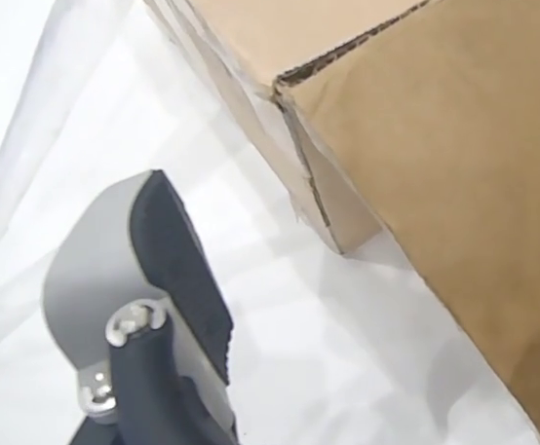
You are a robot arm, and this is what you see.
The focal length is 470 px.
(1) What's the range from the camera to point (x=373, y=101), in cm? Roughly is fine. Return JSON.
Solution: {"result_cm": 12}
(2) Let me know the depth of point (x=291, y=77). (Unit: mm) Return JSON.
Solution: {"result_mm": 128}
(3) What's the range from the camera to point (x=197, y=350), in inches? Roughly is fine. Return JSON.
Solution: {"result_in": 4}
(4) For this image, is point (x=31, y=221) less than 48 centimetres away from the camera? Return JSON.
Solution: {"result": true}
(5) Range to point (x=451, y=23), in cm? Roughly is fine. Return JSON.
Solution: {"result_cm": 12}
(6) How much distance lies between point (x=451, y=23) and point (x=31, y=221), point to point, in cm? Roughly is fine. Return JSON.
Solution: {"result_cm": 30}
